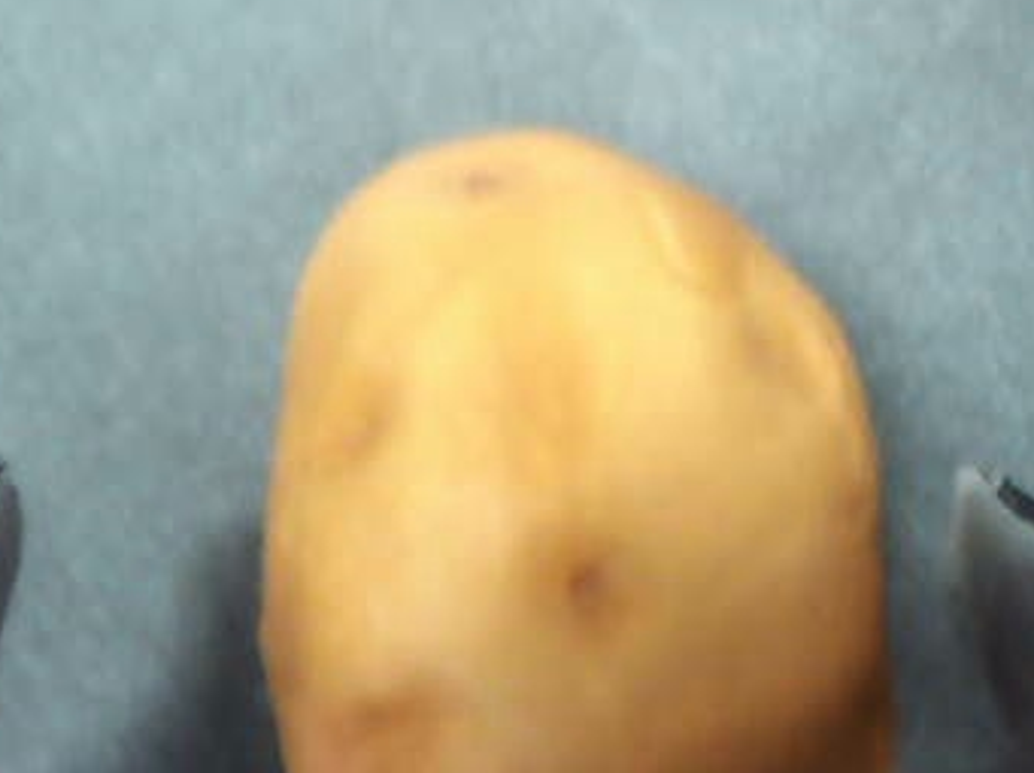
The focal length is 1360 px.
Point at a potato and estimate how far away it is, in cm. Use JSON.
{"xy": [571, 619], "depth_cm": 10.6}
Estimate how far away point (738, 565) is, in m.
0.111
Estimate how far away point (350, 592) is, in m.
0.113
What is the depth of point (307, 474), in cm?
12.5
